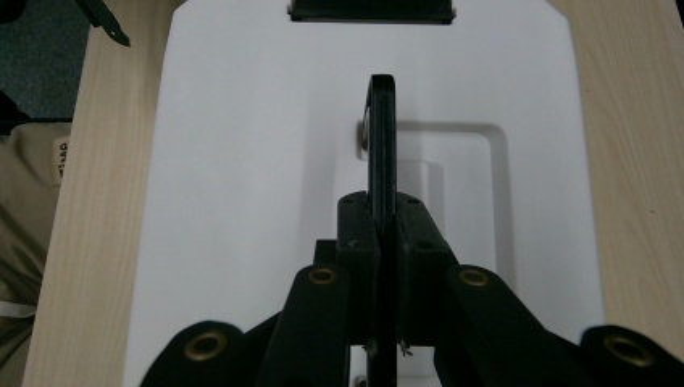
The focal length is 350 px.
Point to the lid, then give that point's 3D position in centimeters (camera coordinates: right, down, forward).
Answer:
[242,202], at (-3.5, 0.3, 12.6)

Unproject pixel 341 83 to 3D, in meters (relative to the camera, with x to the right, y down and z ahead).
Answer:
(0.000, -0.044, 0.140)

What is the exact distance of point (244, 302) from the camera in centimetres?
11.6

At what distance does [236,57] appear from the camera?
138mm

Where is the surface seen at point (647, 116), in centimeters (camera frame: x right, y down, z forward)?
(30.4, -7.7, 34.4)

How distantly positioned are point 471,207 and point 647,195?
0.988 ft

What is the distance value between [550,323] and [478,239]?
3.7 cm

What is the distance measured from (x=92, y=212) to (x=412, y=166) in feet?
0.89

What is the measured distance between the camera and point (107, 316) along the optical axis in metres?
0.26

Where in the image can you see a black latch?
[371,8]

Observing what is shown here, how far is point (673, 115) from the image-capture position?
34.6cm

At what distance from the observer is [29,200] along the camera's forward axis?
0.35 meters

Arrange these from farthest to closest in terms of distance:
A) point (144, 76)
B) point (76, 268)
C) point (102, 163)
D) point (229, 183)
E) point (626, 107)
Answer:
point (626, 107), point (144, 76), point (102, 163), point (76, 268), point (229, 183)

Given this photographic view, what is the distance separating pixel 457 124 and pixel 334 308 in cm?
10.1

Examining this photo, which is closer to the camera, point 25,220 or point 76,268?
point 76,268

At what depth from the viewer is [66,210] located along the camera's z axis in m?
0.28

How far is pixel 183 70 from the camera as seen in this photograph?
5.35 inches

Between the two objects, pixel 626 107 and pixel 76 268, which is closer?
pixel 76 268

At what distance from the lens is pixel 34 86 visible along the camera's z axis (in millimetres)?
976
